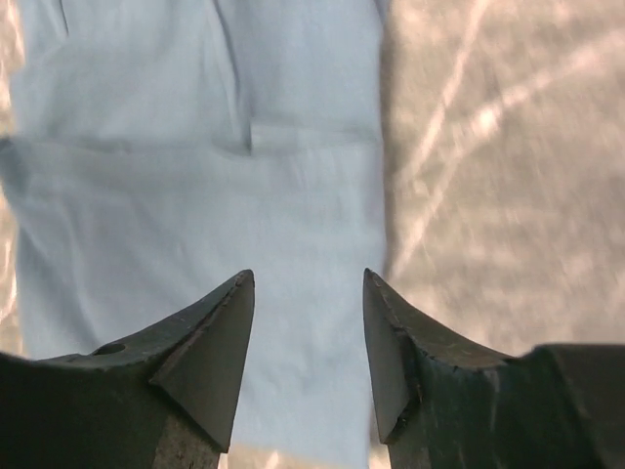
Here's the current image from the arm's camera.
Distance from the fingertips to the cloth at [196, 144]: 0.174 meters.
